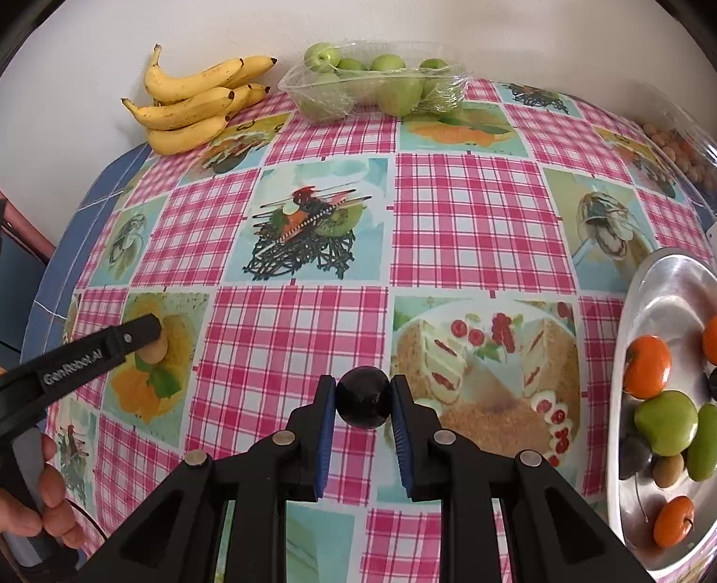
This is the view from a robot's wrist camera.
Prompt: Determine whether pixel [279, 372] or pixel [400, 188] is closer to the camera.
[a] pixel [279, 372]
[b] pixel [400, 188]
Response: a

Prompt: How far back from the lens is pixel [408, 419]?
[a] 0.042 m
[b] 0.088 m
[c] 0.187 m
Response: b

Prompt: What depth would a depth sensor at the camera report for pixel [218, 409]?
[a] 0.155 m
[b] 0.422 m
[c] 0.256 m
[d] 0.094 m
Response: a

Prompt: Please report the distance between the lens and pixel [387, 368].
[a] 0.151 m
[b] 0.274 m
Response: a

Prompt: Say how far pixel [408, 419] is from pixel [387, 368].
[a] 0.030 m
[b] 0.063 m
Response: b

